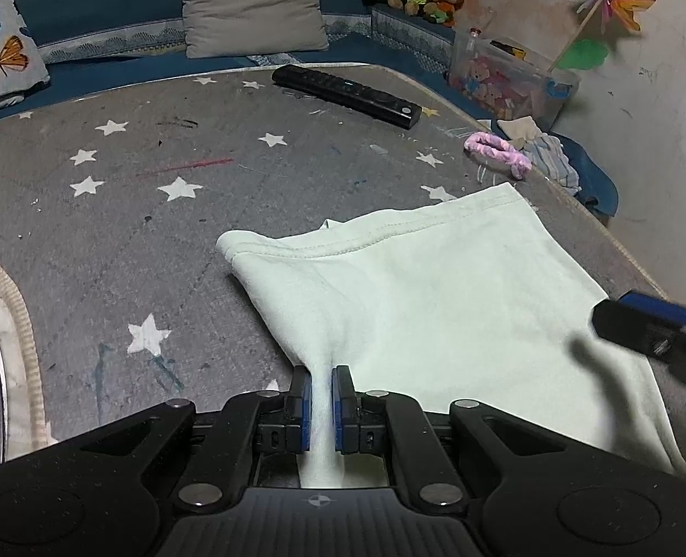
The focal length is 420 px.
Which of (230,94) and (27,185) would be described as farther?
(230,94)

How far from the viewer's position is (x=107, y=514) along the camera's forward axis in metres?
0.049

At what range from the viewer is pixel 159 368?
172 millimetres

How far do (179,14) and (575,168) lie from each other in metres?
1.583

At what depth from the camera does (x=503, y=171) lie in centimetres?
36.5

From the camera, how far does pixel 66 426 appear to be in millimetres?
142

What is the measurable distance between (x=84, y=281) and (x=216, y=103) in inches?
9.40

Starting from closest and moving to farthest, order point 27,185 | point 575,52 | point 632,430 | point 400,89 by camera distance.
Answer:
point 632,430 < point 27,185 < point 400,89 < point 575,52

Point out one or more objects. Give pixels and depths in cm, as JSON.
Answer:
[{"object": "pink scrunchie", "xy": [496, 153], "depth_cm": 34.9}, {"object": "toy bin", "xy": [513, 86], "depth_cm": 118.2}, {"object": "pale green garment", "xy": [429, 292], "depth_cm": 20.1}, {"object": "grey star-patterned mat", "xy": [124, 219], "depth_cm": 23.2}, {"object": "black remote", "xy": [346, 95], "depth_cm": 39.1}]

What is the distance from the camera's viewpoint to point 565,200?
36.1 cm

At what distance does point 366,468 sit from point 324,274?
9.0 centimetres

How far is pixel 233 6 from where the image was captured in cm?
129.5

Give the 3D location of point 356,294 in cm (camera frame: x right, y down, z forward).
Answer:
(0.6, 0.7, 19.0)

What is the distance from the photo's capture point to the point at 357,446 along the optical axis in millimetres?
105

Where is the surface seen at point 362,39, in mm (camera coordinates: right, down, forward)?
(102, -1121, 1705)

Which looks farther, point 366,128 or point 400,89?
point 400,89

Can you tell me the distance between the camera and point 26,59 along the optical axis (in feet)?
3.026

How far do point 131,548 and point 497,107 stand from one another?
1474mm
